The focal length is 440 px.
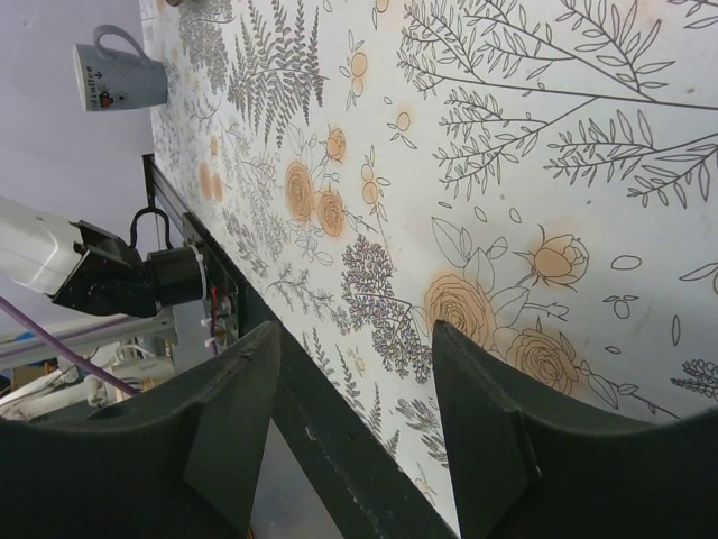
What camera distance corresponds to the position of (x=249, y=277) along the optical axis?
15.69 inches

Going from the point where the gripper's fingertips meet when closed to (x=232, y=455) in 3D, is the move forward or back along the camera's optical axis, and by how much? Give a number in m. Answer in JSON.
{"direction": "back", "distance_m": 0.055}

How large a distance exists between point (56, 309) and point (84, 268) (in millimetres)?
423

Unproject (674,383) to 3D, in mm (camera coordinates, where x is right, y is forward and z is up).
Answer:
(87, 120, -30)

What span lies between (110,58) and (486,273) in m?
0.499

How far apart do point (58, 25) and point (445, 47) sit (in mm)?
624

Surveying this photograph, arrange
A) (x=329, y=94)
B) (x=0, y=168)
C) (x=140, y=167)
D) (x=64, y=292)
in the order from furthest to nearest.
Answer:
(x=140, y=167), (x=0, y=168), (x=64, y=292), (x=329, y=94)

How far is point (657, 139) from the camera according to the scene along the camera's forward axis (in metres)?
0.113

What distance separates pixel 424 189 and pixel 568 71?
0.073 meters

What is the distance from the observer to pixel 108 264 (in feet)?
1.340

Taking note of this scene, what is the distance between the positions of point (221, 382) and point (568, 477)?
0.066 meters

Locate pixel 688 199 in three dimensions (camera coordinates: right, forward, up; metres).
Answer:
(0.083, 0.110, 0.019)

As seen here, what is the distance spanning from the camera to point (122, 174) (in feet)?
2.262

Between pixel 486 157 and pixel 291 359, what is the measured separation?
244mm

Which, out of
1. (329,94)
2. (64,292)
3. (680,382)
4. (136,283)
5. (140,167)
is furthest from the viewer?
(140,167)

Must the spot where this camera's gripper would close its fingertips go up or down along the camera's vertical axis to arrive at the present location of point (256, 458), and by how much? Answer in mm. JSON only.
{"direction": "down", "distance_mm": 30}

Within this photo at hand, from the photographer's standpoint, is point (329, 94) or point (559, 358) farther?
point (329, 94)

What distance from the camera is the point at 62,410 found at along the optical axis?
1282 mm

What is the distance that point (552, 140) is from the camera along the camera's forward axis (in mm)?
137

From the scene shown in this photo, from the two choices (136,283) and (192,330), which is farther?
(192,330)

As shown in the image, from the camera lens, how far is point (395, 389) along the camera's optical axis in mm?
236

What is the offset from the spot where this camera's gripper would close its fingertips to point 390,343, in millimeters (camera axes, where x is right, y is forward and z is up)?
(18, 82, -17)

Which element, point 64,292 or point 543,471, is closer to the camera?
point 543,471

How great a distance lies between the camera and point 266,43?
0.939 feet

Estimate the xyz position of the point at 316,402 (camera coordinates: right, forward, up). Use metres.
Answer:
(-0.031, 0.326, -0.095)

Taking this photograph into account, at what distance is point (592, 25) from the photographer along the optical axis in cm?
12.1

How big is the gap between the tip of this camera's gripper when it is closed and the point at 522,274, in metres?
0.062
